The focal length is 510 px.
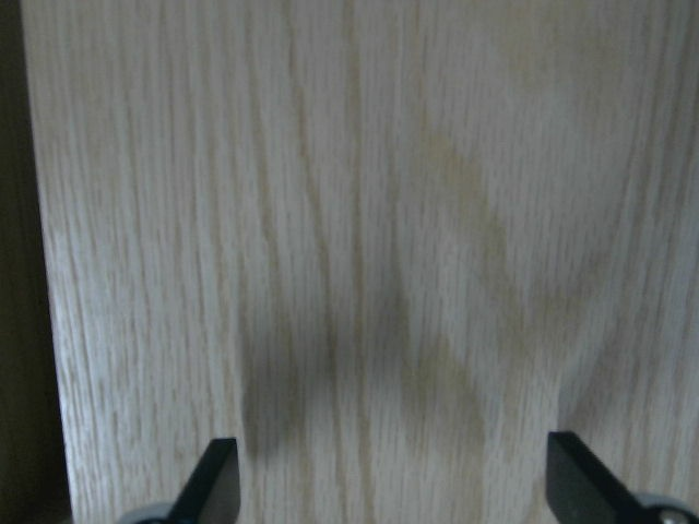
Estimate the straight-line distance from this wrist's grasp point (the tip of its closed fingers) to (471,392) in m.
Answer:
0.032

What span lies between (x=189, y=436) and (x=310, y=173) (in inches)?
3.39

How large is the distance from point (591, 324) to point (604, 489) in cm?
5.0

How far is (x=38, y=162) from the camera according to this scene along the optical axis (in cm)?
13.9

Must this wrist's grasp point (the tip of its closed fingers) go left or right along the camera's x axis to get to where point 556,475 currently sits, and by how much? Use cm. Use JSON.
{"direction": "right", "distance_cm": 4.3}

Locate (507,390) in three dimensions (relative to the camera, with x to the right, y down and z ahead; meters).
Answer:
(0.046, 0.038, 0.151)

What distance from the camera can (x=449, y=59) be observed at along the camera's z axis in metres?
0.135

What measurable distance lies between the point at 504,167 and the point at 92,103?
11.3 cm

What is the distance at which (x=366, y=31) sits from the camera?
13.3 cm

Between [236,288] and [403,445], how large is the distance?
0.225 feet

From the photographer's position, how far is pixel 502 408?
152 mm

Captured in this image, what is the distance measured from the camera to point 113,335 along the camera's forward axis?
14.7 cm

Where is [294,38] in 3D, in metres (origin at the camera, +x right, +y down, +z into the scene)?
(-0.015, -0.059, 0.133)

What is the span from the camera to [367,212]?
0.141m

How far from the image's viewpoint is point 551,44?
5.31 inches

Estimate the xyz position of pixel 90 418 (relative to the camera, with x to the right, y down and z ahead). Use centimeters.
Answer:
(-7.8, 4.6, 15.1)

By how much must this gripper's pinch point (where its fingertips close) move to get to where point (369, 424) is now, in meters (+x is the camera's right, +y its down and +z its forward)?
(-0.007, -0.010, -0.009)

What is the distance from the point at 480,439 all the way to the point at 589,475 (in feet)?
0.128

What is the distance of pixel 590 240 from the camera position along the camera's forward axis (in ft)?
0.470

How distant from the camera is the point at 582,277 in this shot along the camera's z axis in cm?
14.5

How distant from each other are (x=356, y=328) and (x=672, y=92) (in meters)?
0.108
